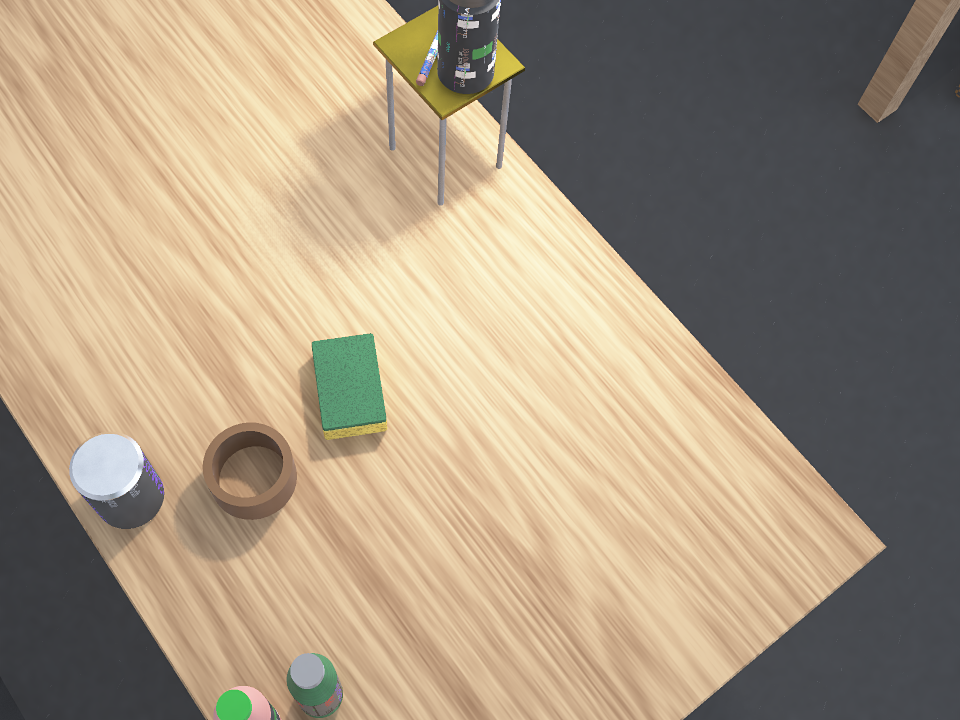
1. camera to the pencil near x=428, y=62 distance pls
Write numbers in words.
One hundred twenty-four centimetres
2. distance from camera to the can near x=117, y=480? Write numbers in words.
One hundred thirteen centimetres
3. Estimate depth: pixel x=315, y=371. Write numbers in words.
One hundred twenty-seven centimetres
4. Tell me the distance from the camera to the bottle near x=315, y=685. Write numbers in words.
One hundred two centimetres
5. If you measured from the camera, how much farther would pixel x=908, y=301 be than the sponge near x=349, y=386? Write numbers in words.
One hundred seven centimetres
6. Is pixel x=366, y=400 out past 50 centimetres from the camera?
Yes
